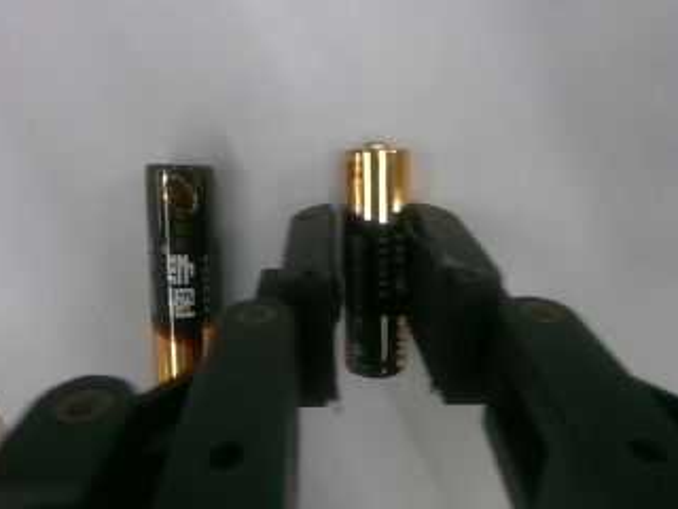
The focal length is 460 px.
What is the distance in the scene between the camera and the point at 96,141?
10.5 centimetres

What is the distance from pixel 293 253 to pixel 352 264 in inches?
0.57

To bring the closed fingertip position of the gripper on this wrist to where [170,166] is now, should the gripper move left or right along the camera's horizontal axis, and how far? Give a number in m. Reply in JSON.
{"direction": "left", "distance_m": 0.042}

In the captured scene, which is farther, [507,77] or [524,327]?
[507,77]

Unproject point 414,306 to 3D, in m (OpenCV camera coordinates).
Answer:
(0.014, 0.010, 0.089)

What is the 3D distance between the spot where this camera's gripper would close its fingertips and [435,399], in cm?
3.5

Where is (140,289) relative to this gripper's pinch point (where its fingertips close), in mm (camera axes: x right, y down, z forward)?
(-57, 2, 0)

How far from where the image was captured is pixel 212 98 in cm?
10.3

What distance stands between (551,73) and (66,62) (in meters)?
0.11

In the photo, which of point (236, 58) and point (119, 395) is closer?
point (119, 395)

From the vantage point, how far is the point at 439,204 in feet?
0.35

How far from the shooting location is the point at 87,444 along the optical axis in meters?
0.05

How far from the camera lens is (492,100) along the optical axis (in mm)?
102

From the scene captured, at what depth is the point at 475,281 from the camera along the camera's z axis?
0.07 meters

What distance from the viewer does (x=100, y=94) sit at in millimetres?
103

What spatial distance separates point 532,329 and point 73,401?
0.07m

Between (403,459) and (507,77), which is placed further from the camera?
(403,459)

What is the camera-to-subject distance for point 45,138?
10.5 centimetres

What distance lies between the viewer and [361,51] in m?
0.10

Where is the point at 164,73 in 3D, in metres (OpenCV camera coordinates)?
(-0.039, -0.040, 0.102)

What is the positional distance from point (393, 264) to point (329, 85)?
1.68 inches

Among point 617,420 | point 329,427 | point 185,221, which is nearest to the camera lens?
point 617,420

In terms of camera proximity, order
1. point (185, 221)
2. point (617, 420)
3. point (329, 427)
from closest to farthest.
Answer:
point (617, 420), point (185, 221), point (329, 427)

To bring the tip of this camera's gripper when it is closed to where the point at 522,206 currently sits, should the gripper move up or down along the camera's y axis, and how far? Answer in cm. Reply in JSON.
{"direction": "up", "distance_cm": 1.8}

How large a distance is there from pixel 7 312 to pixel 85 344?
0.02m

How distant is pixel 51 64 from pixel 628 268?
0.463ft

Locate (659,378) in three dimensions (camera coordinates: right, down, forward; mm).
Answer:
(81, 31, 115)
